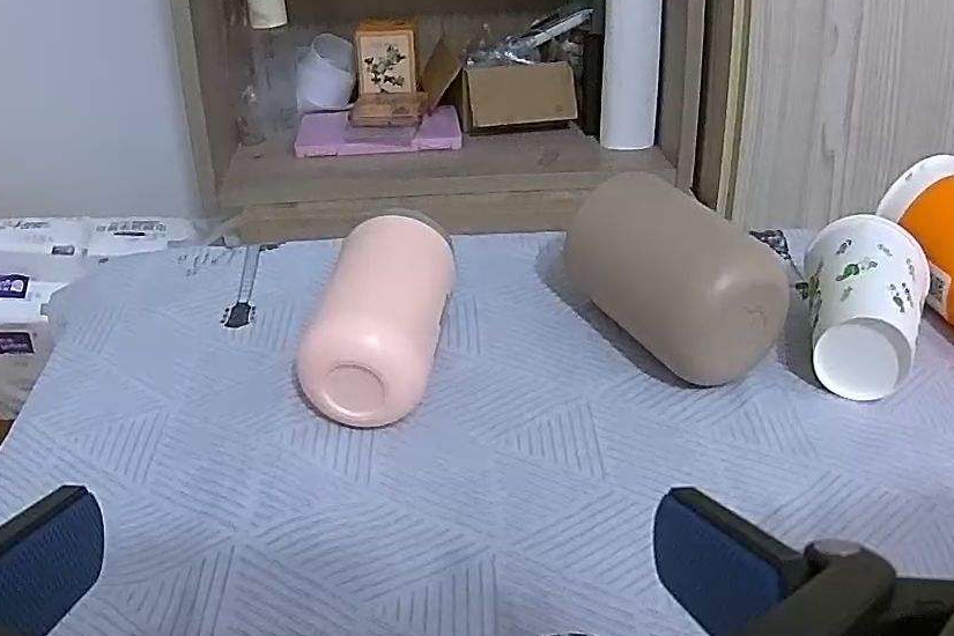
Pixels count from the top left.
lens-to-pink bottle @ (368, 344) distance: 35.7 cm
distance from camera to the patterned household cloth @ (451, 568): 30.9 cm
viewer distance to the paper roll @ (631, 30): 78.8 cm
